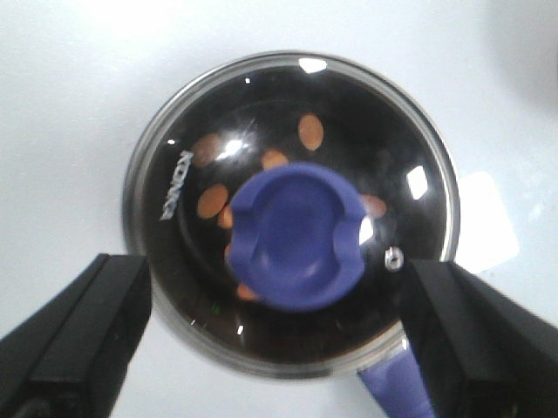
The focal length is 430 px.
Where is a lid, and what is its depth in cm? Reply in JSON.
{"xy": [292, 213], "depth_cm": 17.8}
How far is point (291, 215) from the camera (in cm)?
17.9
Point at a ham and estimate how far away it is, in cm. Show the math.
Position in the image: (311, 131)
Endpoints: (311, 113), (311, 151)
Span in pixels = 151 - 113 = 38 px
True span: about 2.6 cm
Distance from the camera = focal length * true span / span in pixels = 430 * 2.6 / 38 = 29.4 cm
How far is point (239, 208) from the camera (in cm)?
17.1
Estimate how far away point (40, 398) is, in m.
0.07
